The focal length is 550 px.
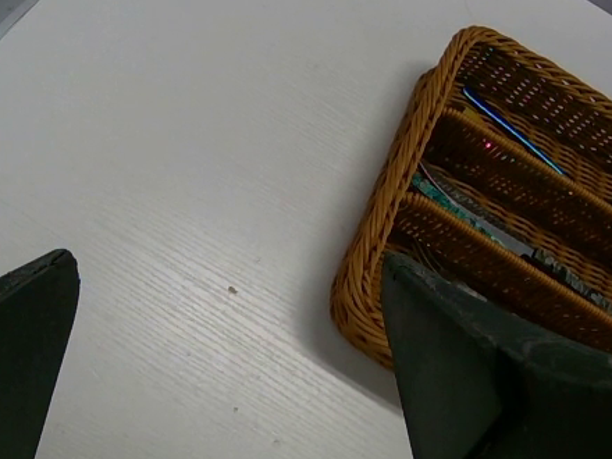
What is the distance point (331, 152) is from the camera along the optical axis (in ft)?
1.479

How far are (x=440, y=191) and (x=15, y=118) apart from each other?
0.335 meters

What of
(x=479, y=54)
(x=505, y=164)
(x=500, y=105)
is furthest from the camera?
(x=500, y=105)

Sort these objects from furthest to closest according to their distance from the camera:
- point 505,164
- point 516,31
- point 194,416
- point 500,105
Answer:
1. point 516,31
2. point 500,105
3. point 505,164
4. point 194,416

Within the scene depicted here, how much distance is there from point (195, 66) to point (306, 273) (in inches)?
7.53

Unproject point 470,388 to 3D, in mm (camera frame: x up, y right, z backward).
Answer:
(-26, 27, -94)

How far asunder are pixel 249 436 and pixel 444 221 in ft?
0.643

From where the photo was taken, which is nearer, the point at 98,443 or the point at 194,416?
the point at 98,443

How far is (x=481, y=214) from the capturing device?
1.533 feet

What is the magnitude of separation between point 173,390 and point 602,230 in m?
0.358

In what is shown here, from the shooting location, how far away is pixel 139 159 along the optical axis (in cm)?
39.6

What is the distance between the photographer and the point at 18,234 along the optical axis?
35.1cm

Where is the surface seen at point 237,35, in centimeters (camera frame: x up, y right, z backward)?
(16.7, -5.9, -45.8)

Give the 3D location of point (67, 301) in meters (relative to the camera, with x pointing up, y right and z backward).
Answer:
(-0.019, -0.061, -0.136)

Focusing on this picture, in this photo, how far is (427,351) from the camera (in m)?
0.115

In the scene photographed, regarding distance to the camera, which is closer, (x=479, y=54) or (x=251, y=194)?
(x=251, y=194)

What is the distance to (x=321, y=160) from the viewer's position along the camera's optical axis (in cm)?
44.5

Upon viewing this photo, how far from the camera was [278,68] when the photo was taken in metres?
0.461

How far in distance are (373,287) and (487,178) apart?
153 mm

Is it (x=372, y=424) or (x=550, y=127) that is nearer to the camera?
(x=372, y=424)

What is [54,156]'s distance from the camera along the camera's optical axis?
376 millimetres

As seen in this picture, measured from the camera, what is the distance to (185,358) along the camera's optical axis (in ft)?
1.192

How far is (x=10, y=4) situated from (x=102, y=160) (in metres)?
0.165
